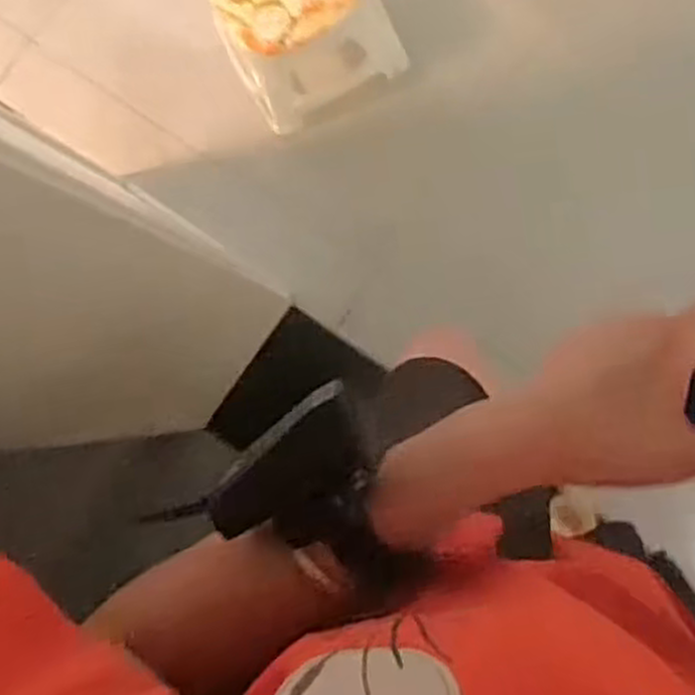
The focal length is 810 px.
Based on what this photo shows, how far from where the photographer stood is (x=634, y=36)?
6.119 feet

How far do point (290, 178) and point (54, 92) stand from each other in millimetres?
500

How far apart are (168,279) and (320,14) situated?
0.615 meters

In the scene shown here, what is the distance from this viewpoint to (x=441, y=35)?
6.491 ft

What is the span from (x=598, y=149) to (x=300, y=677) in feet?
6.765

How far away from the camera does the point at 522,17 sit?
190.8 centimetres

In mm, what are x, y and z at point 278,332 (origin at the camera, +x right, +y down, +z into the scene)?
(-118, -33, 1507)

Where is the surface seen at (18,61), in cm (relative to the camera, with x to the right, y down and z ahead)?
(-63.1, -56.3, 161.5)

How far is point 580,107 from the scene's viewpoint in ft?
6.577

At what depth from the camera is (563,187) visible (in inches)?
82.18

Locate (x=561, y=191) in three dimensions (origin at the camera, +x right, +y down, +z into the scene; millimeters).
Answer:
(577, -419, 2073)

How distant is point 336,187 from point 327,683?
1424 millimetres

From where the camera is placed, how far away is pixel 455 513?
345 millimetres

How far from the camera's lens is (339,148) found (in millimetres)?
1574

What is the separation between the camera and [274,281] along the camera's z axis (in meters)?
1.597

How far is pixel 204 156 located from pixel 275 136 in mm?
137

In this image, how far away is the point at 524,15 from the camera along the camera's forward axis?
1.901 m
